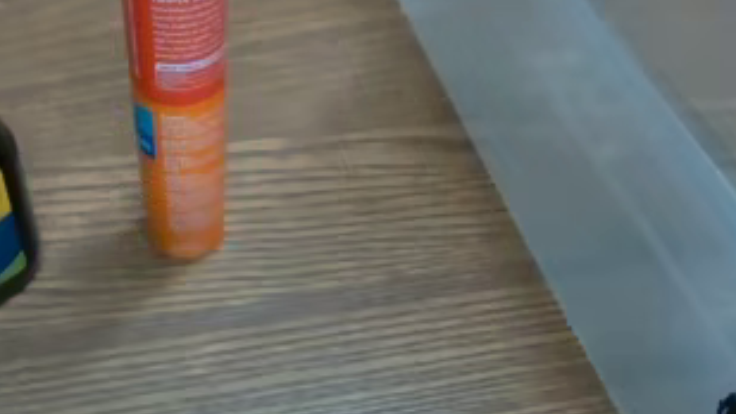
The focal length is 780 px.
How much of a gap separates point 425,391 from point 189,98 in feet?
0.380

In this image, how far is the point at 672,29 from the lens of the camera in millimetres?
389

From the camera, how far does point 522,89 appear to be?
0.887 ft

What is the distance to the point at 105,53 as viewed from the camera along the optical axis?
32.4 cm

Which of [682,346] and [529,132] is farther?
[529,132]

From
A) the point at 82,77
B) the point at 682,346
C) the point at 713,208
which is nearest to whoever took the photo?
the point at 713,208

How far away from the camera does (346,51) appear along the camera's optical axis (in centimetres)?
34.7

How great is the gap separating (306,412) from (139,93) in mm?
106

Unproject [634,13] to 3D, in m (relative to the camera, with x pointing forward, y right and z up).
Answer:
(0.396, 0.137, 0.100)

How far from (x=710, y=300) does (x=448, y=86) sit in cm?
15.8

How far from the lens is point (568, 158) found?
253 mm

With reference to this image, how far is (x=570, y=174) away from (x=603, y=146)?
23mm

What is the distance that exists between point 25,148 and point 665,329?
228 millimetres

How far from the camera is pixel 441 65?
0.334 metres

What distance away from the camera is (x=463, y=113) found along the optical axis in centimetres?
32.4

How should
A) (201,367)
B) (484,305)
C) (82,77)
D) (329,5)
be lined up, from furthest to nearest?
1. (329,5)
2. (82,77)
3. (484,305)
4. (201,367)

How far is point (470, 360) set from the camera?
256mm

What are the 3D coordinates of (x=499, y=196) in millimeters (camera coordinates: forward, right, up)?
(303, 51, 5)

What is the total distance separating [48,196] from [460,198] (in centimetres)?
15.2

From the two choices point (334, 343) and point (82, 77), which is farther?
point (82, 77)

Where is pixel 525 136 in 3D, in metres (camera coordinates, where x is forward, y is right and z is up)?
(0.276, 0.056, 0.025)

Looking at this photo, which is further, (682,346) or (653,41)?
(653,41)

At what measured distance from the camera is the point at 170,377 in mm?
237
